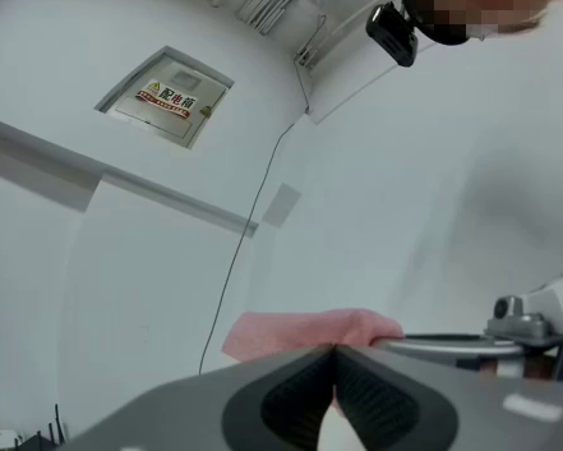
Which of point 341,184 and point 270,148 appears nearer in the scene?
point 341,184

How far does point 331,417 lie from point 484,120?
833 millimetres

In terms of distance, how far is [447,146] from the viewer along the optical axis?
0.352m

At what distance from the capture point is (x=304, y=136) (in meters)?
1.023

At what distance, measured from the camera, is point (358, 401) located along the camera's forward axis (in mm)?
67

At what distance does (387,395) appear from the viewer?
4.9cm

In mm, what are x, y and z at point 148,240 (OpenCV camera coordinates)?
(-500, 46, 689)

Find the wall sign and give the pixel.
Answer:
(165, 97)

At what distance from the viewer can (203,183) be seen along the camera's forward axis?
0.805 meters

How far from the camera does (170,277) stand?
0.691 metres

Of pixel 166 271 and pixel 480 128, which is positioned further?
pixel 166 271

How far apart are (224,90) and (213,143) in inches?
16.59

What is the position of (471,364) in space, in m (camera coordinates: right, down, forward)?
(0.106, 0.080, 0.059)

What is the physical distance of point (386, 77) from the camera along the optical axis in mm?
688

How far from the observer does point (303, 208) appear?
2.663 ft

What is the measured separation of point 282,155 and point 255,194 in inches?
10.09

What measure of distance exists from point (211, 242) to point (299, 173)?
0.505 m

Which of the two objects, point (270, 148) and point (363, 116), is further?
point (270, 148)
